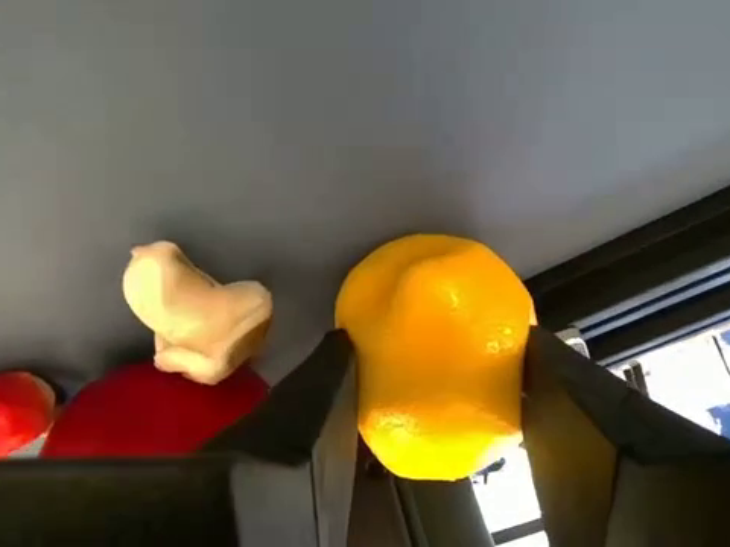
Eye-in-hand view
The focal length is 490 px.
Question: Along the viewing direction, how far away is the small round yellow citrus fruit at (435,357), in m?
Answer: 0.092 m

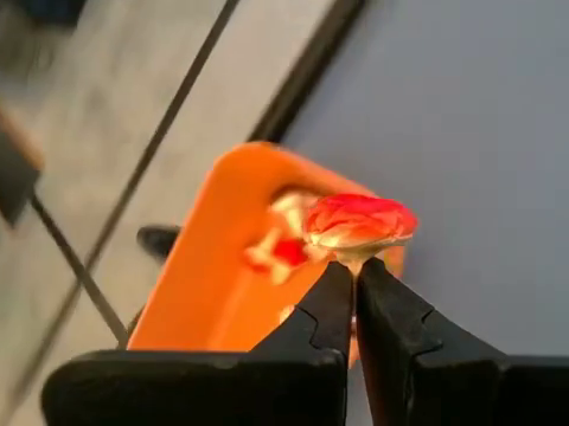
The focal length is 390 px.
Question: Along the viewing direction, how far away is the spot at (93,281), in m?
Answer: 1.754 m

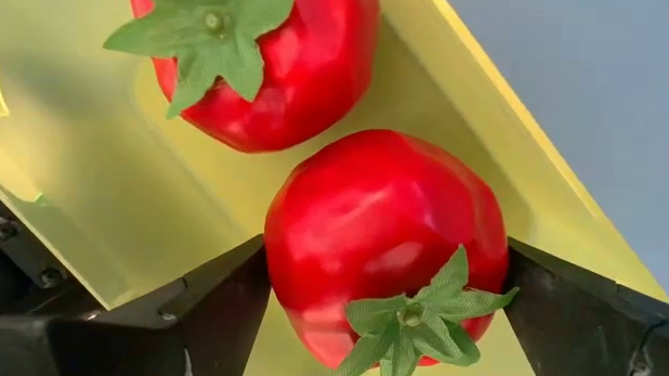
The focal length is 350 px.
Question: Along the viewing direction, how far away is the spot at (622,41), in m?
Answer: 0.116 m

